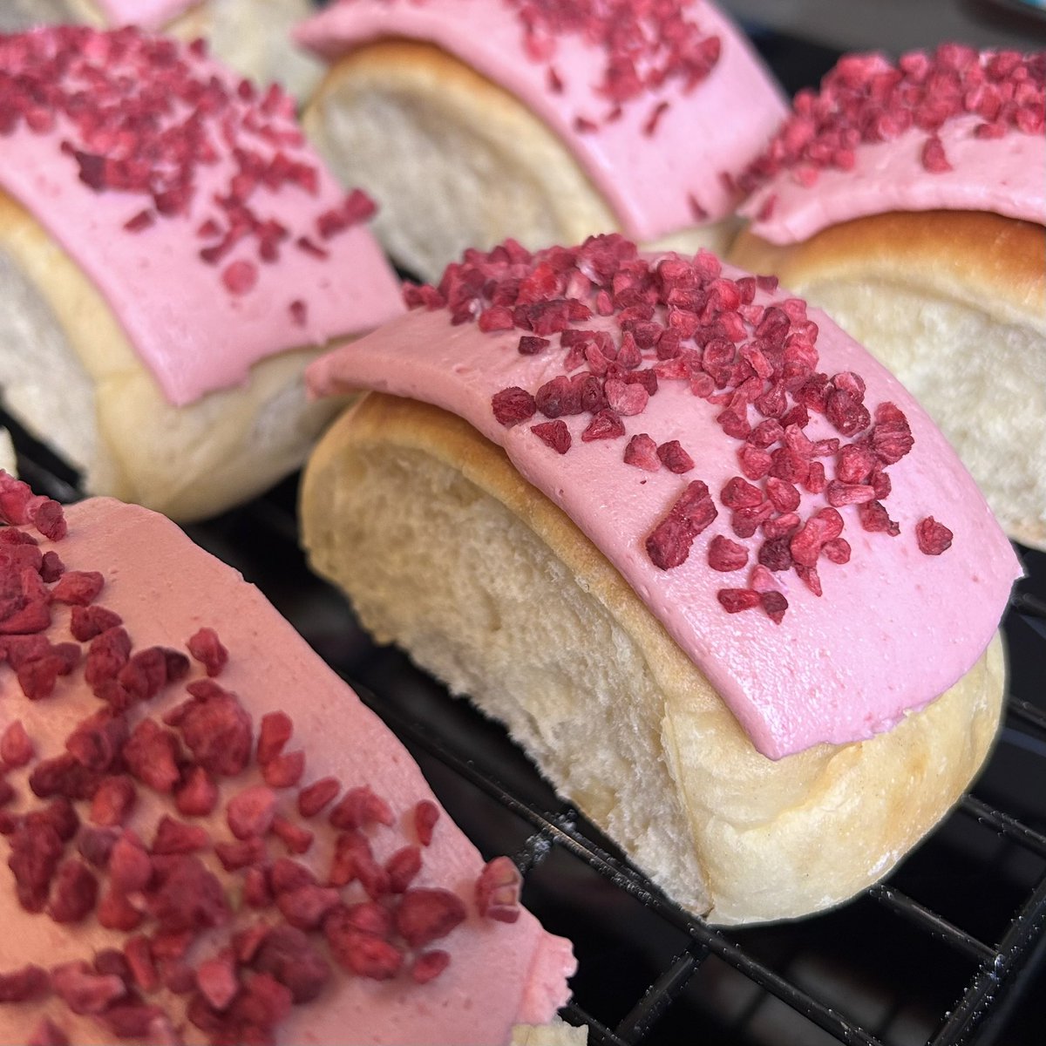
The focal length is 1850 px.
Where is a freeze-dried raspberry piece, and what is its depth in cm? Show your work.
Pixel: (214, 728)
Endpoints: (189, 683), (239, 772)
Size in the image = √((239 - 189)² + (772 - 683)²) = 102 px
Actual size ≈ 1.1 cm
Distance = focal length · actual size / size in the image = 1850 · 1.1 / 102 = 20.0 cm
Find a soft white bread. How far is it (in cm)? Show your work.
Pixel: (615, 675)
Endpoints: (307, 472), (893, 864)
Size in the image = √((893 - 307)² + (864 - 472)²) = 705 px
Actual size ≈ 9.5 cm
Distance = focal length · actual size / size in the image = 1850 · 9.5 / 705 = 24.9 cm
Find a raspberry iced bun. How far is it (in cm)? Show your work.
Pixel: (674, 561)
Endpoints: (397, 321), (956, 797)
Size in the image = √((956 - 397)² + (797 - 321)²) = 734 px
Actual size ≈ 9.5 cm
Distance = focal length · actual size / size in the image = 1850 · 9.5 / 734 = 23.9 cm
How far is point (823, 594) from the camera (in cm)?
22.5
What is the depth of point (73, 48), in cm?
30.6
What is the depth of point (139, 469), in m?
0.286
